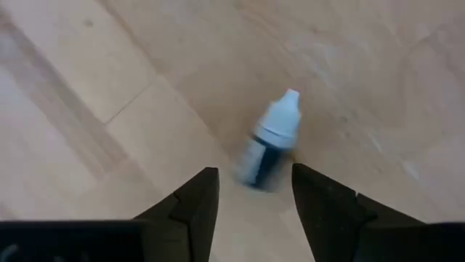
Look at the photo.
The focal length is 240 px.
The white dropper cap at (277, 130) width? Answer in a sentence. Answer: The white dropper cap at (277, 130) measures 1.6 centimeters across.
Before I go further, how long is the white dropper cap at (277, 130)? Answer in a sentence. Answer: The longest visible dimension of the white dropper cap at (277, 130) is 2.7 centimeters.
